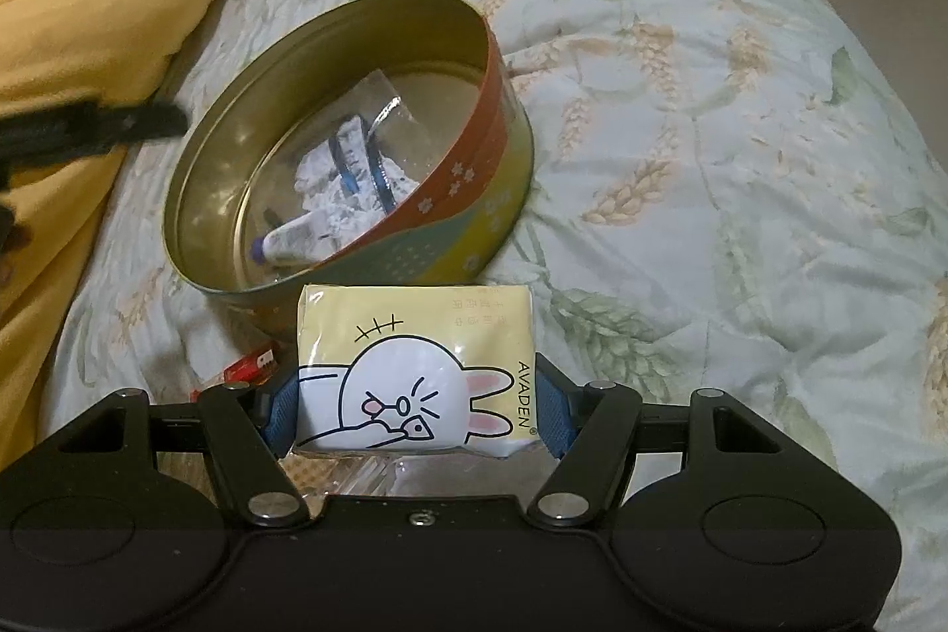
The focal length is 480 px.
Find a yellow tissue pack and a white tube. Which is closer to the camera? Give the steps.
Yellow tissue pack: pixel (418, 369), depth ≈ 11.8 cm
White tube: pixel (299, 241), depth ≈ 28.8 cm
Depths: 11.8 < 28.8
Closer: yellow tissue pack
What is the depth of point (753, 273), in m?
0.183
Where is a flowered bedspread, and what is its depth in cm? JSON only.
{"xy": [722, 91], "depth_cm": 21.9}
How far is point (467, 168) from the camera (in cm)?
21.0
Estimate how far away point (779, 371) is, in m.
0.161
